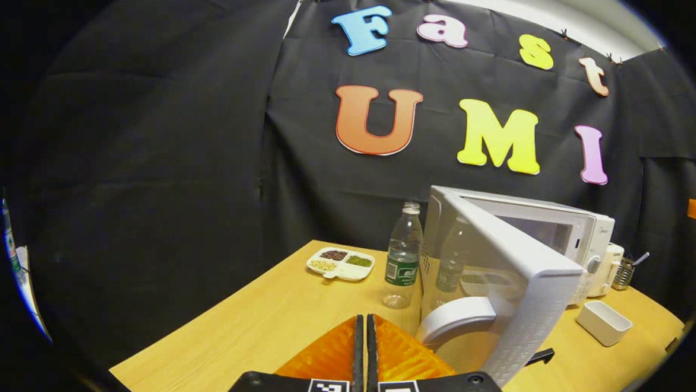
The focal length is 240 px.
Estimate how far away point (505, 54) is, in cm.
70.0
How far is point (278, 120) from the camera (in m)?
0.77
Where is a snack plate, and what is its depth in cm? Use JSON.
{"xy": [339, 262], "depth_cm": 55.9}
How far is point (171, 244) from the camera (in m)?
0.49
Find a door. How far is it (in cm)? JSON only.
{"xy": [525, 287], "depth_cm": 8.9}
